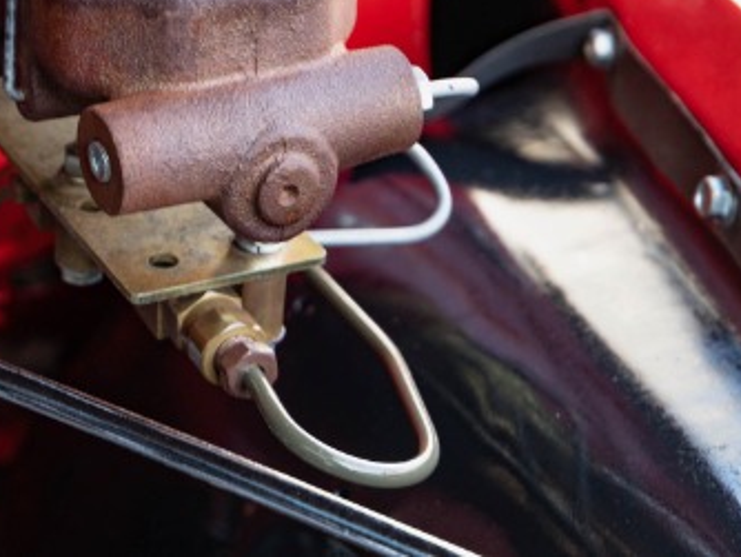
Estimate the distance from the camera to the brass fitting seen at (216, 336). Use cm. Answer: 88.6 centimetres from the camera.
